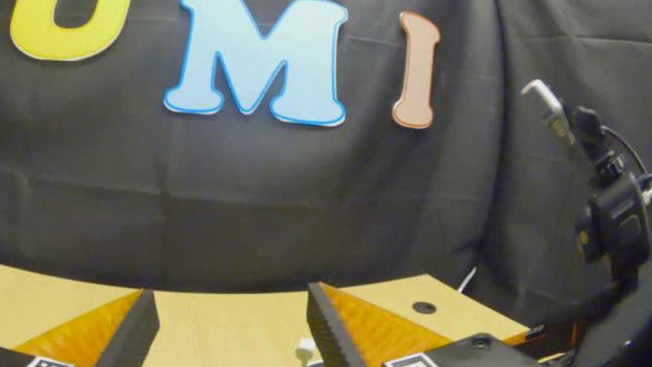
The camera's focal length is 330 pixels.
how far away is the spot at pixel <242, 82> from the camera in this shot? 63.4 cm
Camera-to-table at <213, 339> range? 43.5 cm
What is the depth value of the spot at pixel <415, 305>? 65.2 cm
